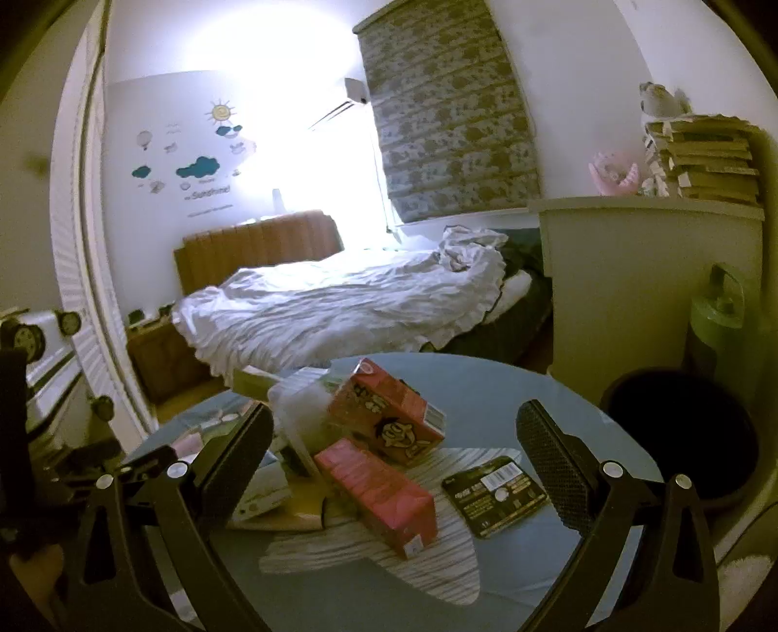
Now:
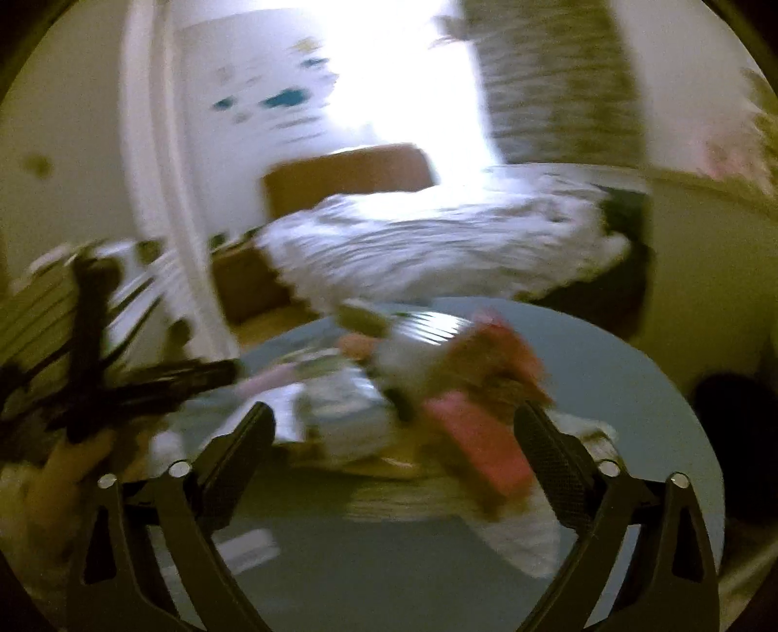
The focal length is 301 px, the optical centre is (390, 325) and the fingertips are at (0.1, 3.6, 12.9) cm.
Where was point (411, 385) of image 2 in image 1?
[302, 441]
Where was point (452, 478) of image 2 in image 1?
[356, 524]
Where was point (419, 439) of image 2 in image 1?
[322, 492]
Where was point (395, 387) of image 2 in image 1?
[289, 444]
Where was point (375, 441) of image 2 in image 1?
[274, 497]
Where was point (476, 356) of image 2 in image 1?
[358, 408]
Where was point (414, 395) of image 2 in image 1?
[306, 450]
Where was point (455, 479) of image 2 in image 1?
[358, 524]
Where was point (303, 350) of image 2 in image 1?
[210, 421]
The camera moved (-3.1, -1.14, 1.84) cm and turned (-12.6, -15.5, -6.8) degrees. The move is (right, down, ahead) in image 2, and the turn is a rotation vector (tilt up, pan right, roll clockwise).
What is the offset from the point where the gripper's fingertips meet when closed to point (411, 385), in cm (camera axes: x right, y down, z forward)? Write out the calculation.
In image 1: (302, 441)
Lens distortion: too large to triangulate
Depth by eye ≈ 23.2 cm
Right of the camera = (x − centre x) × depth ÷ focal length = (411 − 390) × 23.2 ÷ 301 = 1.6 cm
Down from the camera = (y − centre y) × depth ÷ focal length = (385 − 325) × 23.2 ÷ 301 = 4.6 cm
Offset = (right, down, depth) − fingertips = (1.6, 4.6, 23.2) − (0.1, 3.6, 12.9) = (1.5, 1.0, 10.3) cm
Between the fingers? no
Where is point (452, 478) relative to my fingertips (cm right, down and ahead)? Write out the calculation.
In image 1: (356, 524)
Lens distortion: too large to triangulate
Depth by eye ≈ 20.3 cm
Right of the camera ≈ 4.7 cm
Down from the camera ≈ 11.5 cm
Offset = (right, down, depth) − fingertips = (4.7, 11.5, 20.3) − (0.1, 3.6, 12.9) = (4.6, 7.9, 7.4) cm
Between the fingers? no
